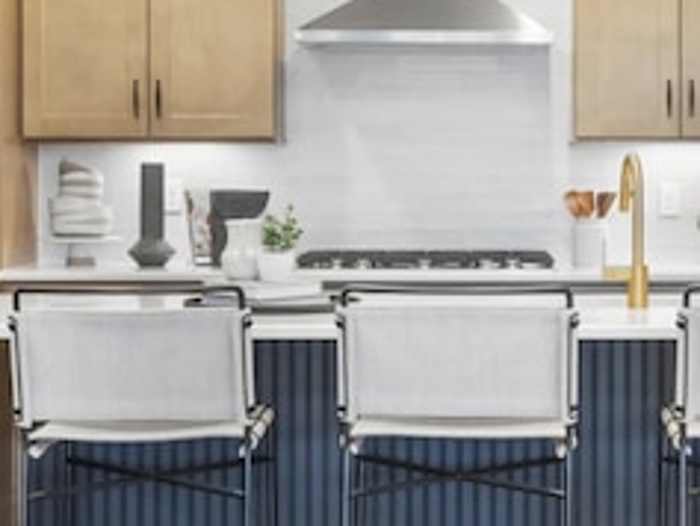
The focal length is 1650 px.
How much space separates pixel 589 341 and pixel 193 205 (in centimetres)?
252

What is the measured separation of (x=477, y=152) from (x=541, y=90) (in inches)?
12.9

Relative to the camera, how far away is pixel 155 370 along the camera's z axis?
330cm

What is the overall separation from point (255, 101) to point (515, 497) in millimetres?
2373

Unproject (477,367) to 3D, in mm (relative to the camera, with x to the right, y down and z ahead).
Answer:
(248, 204, 3230)

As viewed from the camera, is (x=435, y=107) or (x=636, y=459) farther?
(x=435, y=107)

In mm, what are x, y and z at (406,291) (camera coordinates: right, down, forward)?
(114, 56, 3342)

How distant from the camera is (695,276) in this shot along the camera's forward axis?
5.41 m

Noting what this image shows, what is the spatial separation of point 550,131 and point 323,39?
0.95 m

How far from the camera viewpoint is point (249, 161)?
19.8 ft

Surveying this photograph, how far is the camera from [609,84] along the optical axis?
5627 millimetres

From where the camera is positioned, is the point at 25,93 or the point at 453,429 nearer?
the point at 453,429

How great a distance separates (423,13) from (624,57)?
0.71 metres

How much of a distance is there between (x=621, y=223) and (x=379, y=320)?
2924 millimetres

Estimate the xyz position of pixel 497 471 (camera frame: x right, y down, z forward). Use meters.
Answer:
(0.31, 0.44, 3.51)

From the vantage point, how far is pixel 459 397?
324 centimetres

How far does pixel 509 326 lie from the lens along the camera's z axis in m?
3.21

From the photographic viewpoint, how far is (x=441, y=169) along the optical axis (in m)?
5.99

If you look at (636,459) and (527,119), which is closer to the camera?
(636,459)

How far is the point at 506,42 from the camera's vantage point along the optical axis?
18.2 ft

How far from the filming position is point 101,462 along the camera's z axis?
3760 millimetres
